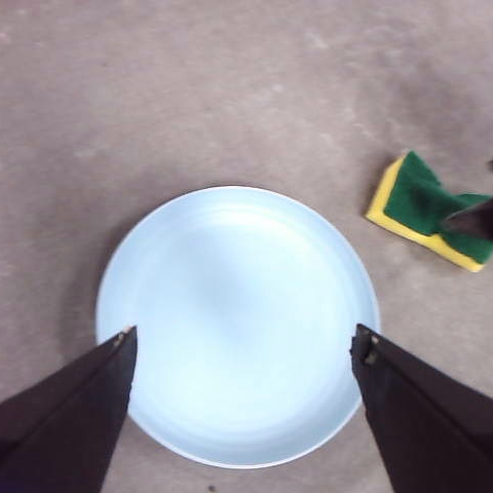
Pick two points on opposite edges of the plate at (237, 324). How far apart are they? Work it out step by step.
Physical span ≈ 20.4 cm
Opposite edges: (200, 463), (268, 191)
Span in pixels = sqrt((268 - 200)^2 + (463 - 191)^2) = 280 px
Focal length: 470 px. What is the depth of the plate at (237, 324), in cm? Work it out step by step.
Distance from the camera = focal length * physical span / span in pixels = 470 * 20.4 / 280 = 34.2 cm
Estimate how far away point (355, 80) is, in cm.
46.3
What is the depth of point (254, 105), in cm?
43.4
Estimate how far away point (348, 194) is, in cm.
41.5
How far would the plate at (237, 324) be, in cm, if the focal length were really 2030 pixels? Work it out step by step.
Distance from the camera = focal length * physical span / span in pixels = 2030 * 20.4 / 280 = 147.9 cm
